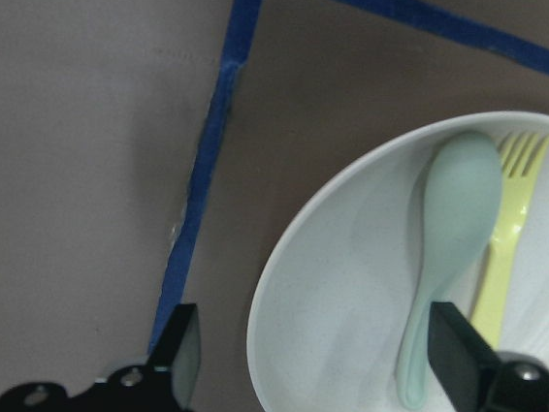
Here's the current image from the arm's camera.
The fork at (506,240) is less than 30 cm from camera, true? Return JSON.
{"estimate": true}

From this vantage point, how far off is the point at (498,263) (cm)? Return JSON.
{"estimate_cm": 22.3}

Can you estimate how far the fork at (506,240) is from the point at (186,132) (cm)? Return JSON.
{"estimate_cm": 15.9}

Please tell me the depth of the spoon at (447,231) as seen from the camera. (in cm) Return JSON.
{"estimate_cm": 19.6}

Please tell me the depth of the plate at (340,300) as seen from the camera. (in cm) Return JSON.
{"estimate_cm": 22.9}

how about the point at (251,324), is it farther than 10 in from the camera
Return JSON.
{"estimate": false}

